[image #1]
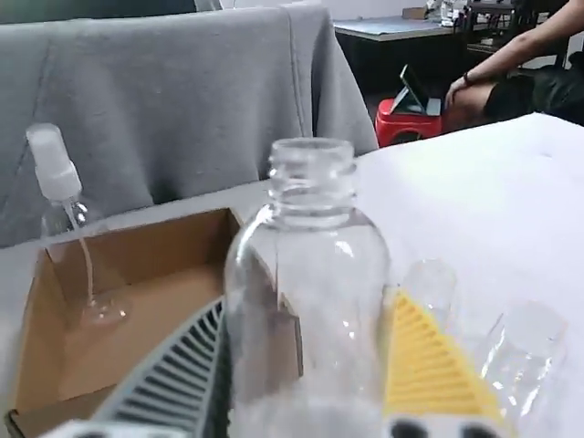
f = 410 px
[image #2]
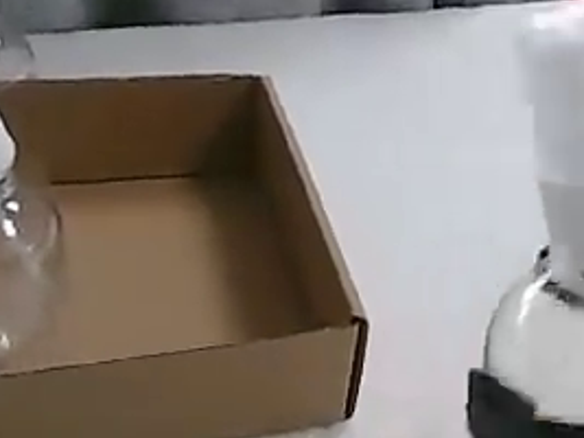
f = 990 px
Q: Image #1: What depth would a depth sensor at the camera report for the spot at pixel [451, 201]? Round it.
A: 18 inches
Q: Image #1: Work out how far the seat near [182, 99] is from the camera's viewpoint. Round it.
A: 16 inches
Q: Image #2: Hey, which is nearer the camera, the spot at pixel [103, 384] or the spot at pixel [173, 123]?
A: The spot at pixel [103, 384]
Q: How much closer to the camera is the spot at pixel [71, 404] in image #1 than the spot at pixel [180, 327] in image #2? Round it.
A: 7 inches
